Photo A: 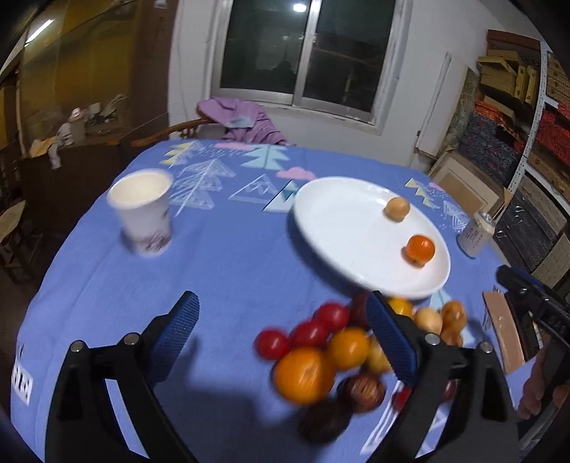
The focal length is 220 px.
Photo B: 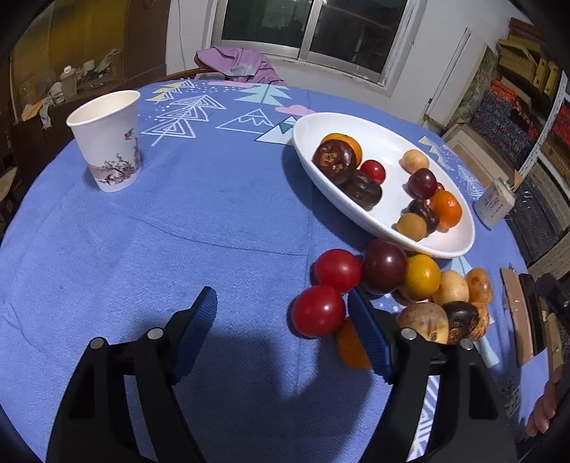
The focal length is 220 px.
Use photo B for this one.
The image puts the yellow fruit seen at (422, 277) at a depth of 5.3 inches.
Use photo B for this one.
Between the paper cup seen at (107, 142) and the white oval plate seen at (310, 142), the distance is 8.3 inches.
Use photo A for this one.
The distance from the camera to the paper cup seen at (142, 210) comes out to 7.1 inches.
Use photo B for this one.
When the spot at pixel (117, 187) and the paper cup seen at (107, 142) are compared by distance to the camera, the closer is the paper cup seen at (107, 142).
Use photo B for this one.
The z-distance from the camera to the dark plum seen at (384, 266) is 5.2 inches.
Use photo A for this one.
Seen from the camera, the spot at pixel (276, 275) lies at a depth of 9.6 inches.
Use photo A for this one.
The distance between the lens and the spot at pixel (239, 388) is 5.8 inches.
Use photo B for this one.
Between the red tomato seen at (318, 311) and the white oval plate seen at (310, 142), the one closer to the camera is the red tomato.
